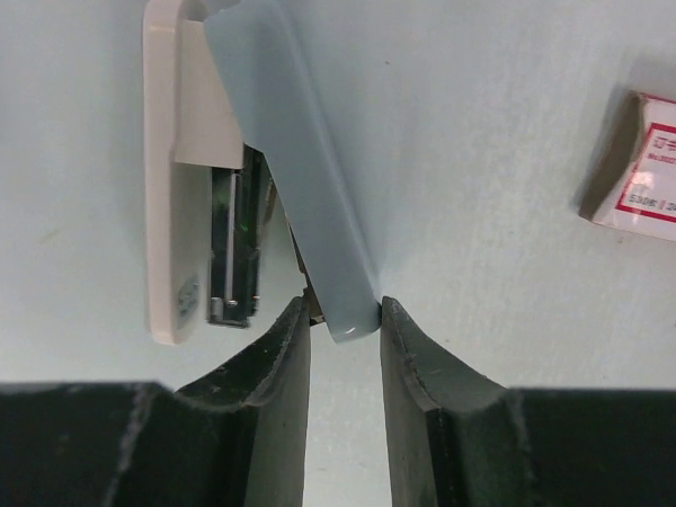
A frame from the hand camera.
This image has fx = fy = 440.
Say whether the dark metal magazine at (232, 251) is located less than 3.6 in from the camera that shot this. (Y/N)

N

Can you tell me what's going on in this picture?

Two dark gripper fingers reach in from the bottom edge and meet at the end of a pale blue-grey cover on what looks like an opened stapler. The stapler has an off-white body and a dark metal part inside. Over at the right edge, partly cut off, sits a small white box with red trim and printing.

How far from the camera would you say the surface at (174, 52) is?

Estimated at 4.6 in.

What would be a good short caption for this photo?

Gripper at an opened stapler

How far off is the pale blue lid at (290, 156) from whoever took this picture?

Roughly 4.9 in from the viewpoint.

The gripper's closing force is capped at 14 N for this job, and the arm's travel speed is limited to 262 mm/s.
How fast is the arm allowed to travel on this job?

The arm's travel speed is limited to 262 mm/s.

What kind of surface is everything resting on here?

A plain, pale grey-white surface

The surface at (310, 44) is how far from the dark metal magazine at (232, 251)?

Estimated: 2.7 in.

